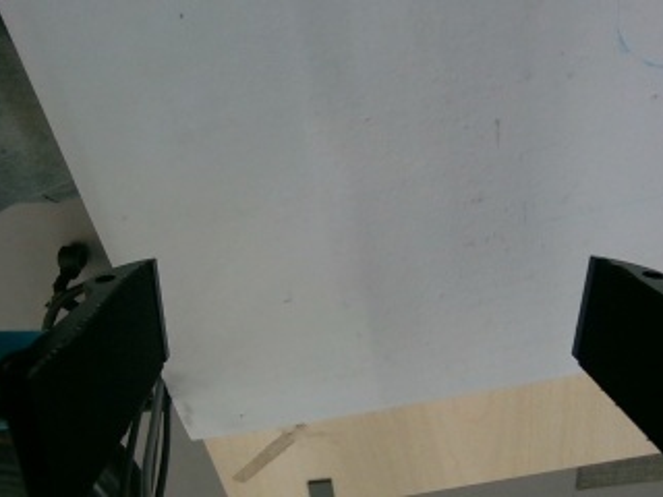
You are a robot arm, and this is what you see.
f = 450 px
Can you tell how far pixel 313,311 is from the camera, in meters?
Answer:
approx. 0.286 meters
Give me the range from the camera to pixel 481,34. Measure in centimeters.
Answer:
approx. 22.8 centimeters
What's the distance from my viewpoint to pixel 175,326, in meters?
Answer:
approx. 0.286 meters
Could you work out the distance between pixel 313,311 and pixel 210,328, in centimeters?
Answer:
approx. 6.8 centimeters
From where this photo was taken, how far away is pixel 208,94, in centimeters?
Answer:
approx. 23.4 centimeters
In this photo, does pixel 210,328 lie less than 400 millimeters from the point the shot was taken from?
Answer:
yes
